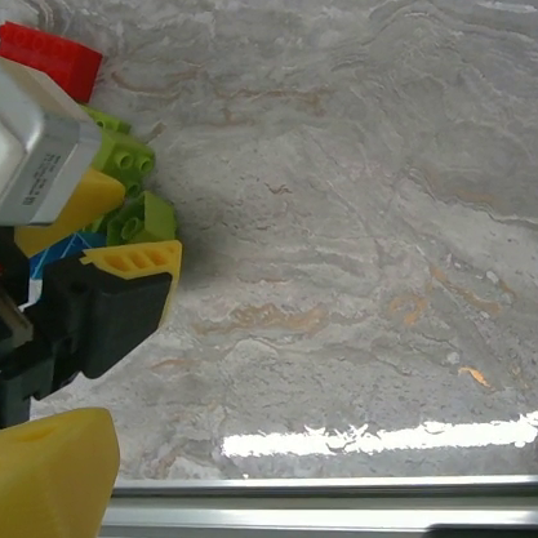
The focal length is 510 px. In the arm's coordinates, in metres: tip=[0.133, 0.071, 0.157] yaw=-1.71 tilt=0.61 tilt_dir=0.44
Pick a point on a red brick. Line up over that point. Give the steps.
Red brick: pixel (47, 59)
Going straight down, the gripper lands at: (449, 328)
Error right in the picture ≈ -0.225 m
Error up in the picture ≈ 0.154 m
Picture right, in the arm's axes = (cos(yaw), sin(yaw)) = (cos(-1.71), sin(-1.71)) = (-0.139, -0.990)
Picture up, in the arm's axes = (-sin(yaw), cos(yaw)) = (0.990, -0.139)
Move = error right × picture right + error up × picture up = -0.225 × (-0.139, -0.990) + 0.154 × (0.990, -0.139) = (0.184, 0.201) m
Target = tip + move = (0.133, 0.071) + (0.184, 0.201) = (0.317, 0.272) m
Distance to move = √(0.184² + 0.201²) = 0.273 m
Lined up before the move (within 0.02 m)? 0.273 ≥ 0.02, so no
